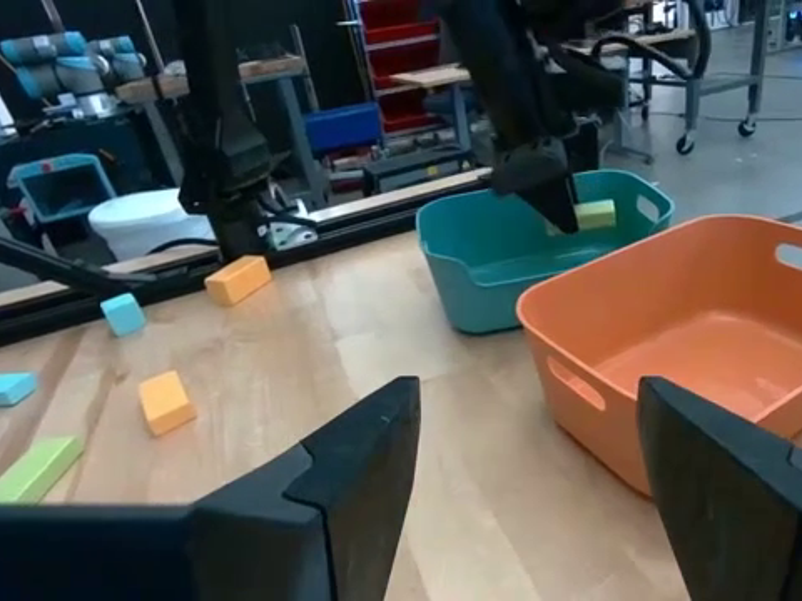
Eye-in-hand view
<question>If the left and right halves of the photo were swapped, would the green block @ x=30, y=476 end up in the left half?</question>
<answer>no</answer>
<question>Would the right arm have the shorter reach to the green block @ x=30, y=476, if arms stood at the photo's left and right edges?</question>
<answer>no</answer>
